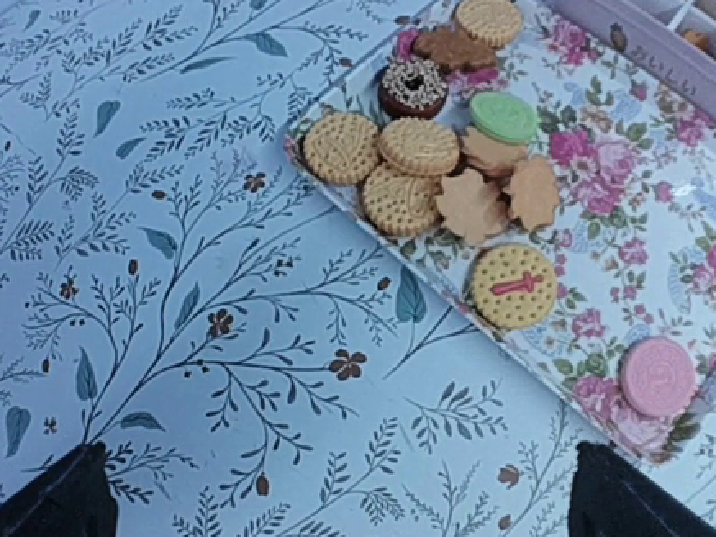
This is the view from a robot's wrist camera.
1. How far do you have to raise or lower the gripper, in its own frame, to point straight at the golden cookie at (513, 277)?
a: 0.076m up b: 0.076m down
b
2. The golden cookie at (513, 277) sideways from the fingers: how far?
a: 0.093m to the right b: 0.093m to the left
a
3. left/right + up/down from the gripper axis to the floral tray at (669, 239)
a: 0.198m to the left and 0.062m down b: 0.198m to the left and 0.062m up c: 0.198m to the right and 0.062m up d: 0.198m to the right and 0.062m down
d
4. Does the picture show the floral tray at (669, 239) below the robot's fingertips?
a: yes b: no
b
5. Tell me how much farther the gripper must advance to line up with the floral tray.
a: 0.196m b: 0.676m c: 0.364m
a
